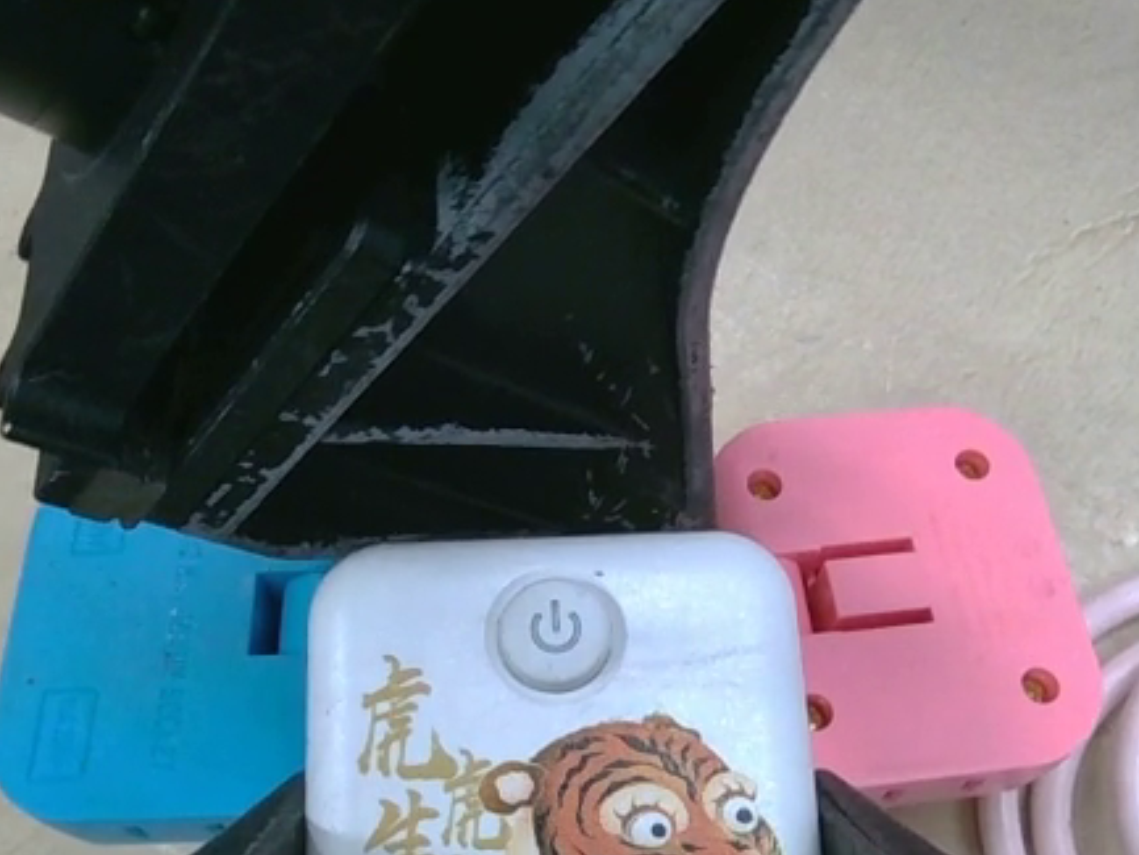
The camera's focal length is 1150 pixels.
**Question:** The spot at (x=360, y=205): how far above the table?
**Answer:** 5.8in

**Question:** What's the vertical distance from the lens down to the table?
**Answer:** 8.9in

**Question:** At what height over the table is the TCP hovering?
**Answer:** 3.1in

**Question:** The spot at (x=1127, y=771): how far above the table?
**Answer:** 0.0in

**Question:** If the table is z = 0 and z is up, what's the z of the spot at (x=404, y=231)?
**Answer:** 5.8in

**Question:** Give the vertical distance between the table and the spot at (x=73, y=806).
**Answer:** 3.0in

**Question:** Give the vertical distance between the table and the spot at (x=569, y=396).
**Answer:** 4.1in

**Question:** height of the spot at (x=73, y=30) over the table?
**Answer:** 6.3in

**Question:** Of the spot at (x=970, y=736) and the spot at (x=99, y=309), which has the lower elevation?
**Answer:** the spot at (x=970, y=736)

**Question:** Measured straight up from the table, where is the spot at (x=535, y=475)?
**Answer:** 3.6in

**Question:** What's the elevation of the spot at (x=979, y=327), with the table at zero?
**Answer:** 0.0in

